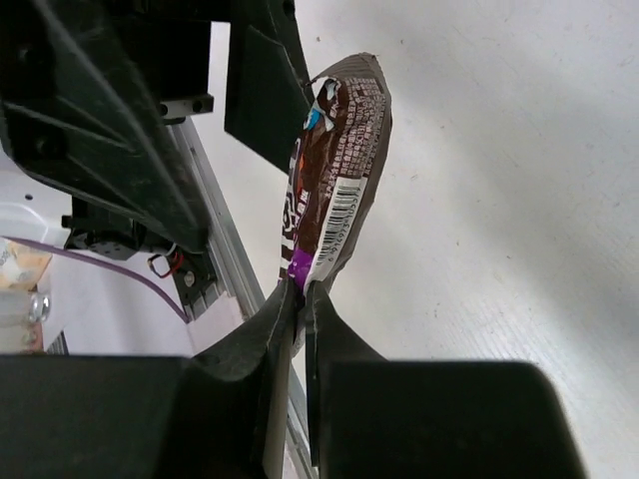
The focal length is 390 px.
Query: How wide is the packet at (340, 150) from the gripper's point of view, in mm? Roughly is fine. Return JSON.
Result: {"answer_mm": 31}
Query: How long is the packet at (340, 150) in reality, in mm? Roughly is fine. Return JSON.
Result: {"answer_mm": 83}
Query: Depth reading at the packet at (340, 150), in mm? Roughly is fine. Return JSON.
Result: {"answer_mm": 122}
